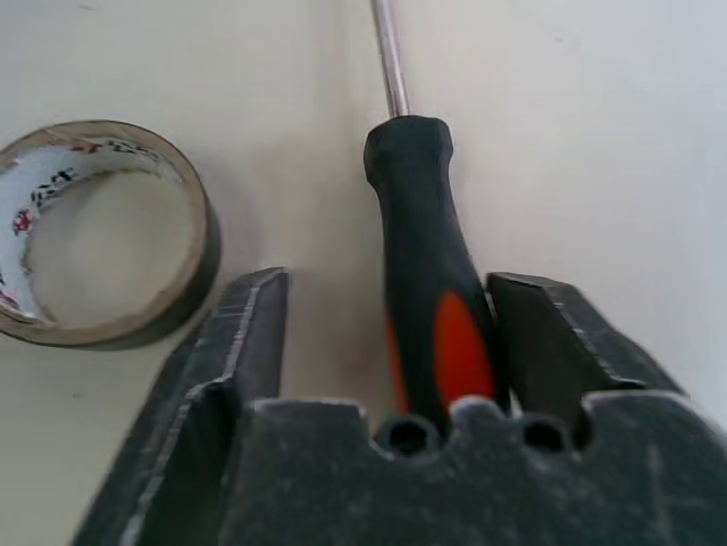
distance from camera to the black tape roll at x=97, y=233: 0.11 m
camera range to the slim orange-and-black-handled screwdriver at x=426, y=286: 0.09 m
point x=151, y=165 observed depth: 0.11 m
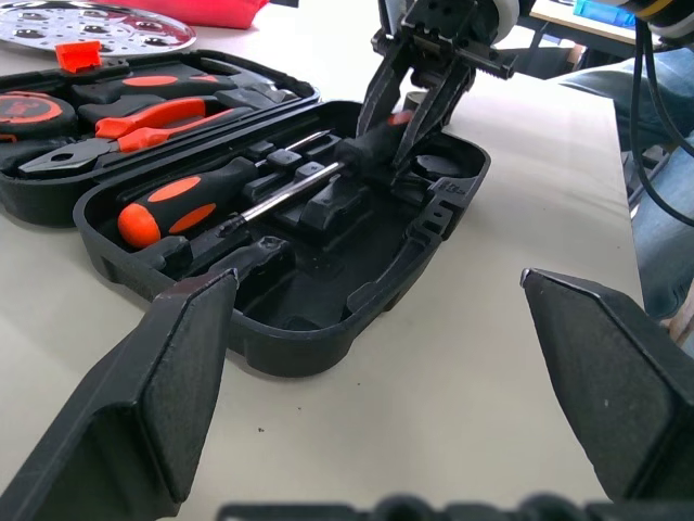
distance from camera to the orange-and-black handle at x=185, y=201: 0.20 m
camera range to point x=138, y=347: 0.07 m
point x=364, y=393 observed depth: 0.16 m
